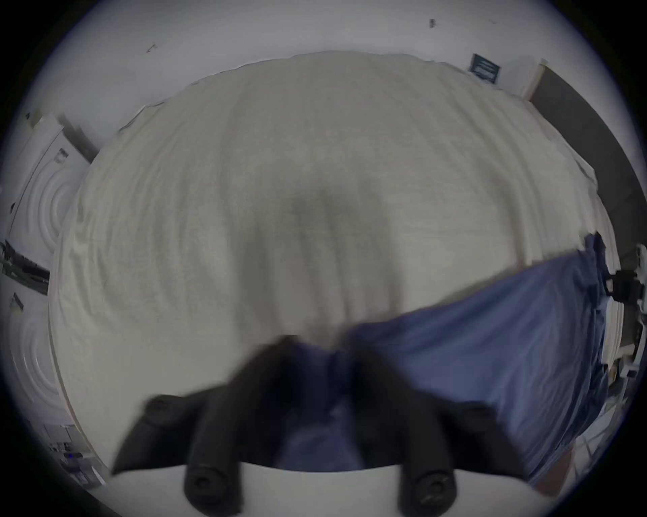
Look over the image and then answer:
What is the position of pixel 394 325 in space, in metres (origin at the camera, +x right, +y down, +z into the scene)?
(0.044, 0.042, 0.110)

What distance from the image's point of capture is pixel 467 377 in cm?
9.8

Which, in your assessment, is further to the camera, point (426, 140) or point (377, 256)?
point (426, 140)

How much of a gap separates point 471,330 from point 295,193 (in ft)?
0.576

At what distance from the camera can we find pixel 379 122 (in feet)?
0.575

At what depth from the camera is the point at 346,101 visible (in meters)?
0.195

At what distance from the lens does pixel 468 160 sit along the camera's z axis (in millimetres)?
155

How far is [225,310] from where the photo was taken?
0.388 feet

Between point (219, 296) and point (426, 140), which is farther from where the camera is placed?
point (426, 140)

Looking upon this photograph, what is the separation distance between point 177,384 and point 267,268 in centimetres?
12.5

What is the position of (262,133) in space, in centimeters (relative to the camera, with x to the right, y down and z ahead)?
(-6.9, -14.2, 17.8)

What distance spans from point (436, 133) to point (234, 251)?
0.823ft

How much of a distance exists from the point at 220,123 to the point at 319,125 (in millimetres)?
150

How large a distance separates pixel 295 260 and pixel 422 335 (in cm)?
10.2

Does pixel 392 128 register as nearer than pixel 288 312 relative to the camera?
No

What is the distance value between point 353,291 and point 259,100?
0.993 feet

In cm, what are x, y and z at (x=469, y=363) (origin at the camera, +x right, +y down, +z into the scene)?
(11.0, 7.8, 10.2)

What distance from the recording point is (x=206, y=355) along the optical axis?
108 millimetres

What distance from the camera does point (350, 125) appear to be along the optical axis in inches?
6.84

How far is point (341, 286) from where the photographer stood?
0.120 metres

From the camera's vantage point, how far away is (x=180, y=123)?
0.735 feet
